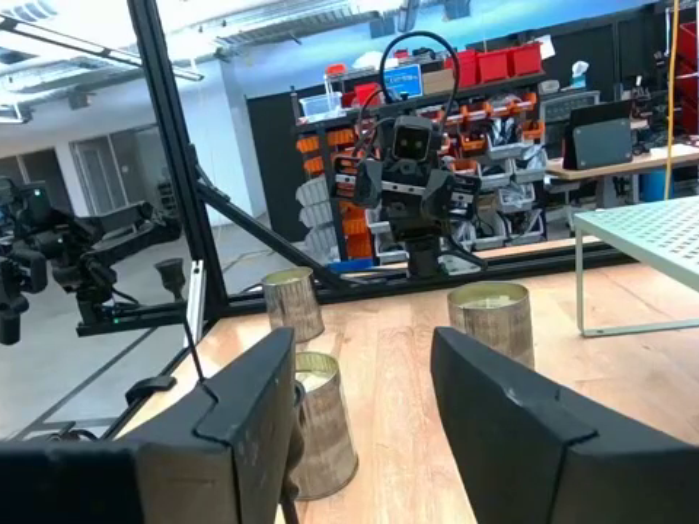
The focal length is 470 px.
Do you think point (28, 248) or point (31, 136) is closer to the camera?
Point (28, 248).
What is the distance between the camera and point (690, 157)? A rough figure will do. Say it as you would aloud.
Two hundred four centimetres.
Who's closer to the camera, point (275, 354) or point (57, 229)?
Point (275, 354).
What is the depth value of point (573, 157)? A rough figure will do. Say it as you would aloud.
Two hundred sixteen centimetres.
